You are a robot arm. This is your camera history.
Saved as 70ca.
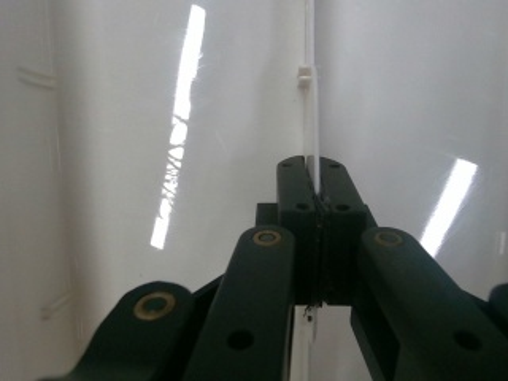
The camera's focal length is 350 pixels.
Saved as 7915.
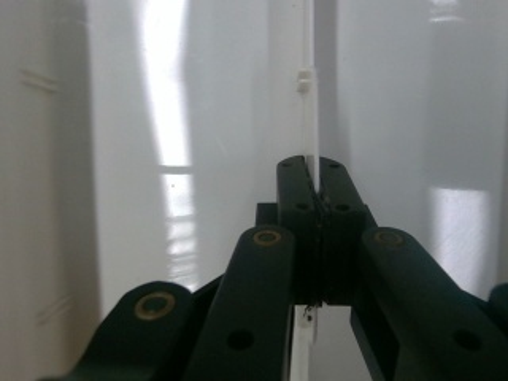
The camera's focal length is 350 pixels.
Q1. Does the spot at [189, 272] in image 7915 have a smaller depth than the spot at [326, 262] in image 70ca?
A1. no

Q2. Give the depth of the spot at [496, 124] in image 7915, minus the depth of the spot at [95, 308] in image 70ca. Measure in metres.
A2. -0.027

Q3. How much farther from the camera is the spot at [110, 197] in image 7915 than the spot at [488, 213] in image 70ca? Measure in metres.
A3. 0.035

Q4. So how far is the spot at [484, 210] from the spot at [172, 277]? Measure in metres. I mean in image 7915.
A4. 0.175

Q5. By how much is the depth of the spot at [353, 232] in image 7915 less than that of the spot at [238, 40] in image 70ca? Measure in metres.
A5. 0.084

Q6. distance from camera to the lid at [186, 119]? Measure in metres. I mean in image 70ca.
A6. 0.179

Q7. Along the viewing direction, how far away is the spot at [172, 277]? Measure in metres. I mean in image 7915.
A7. 0.196

